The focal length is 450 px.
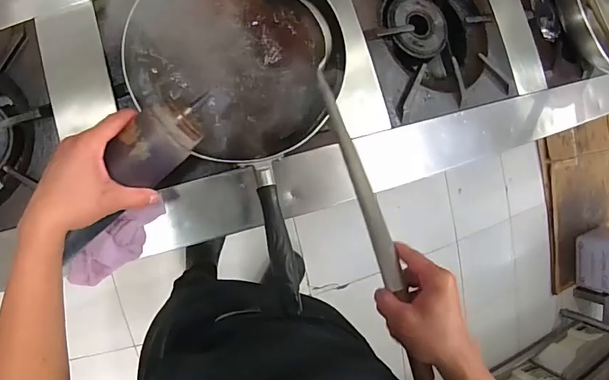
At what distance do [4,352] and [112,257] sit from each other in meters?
0.26

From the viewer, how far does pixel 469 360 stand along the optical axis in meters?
0.38

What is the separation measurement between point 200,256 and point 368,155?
762 millimetres

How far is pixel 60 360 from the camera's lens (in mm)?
337

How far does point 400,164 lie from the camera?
0.74 meters

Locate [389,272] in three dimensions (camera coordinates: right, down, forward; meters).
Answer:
(0.088, 0.082, 0.444)

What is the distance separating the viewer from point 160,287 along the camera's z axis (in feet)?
4.13

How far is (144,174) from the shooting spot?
40.7 centimetres

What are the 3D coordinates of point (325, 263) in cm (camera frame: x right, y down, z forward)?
(7.4, 24.3, 147.9)

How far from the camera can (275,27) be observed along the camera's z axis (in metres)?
0.58

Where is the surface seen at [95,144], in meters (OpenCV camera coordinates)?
(-0.187, -0.042, 0.371)

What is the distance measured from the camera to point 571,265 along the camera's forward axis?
179.8 cm

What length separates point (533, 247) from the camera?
1715 mm

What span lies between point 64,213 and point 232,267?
101.0cm

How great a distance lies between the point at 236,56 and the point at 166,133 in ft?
0.71

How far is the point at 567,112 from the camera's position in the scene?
2.806ft
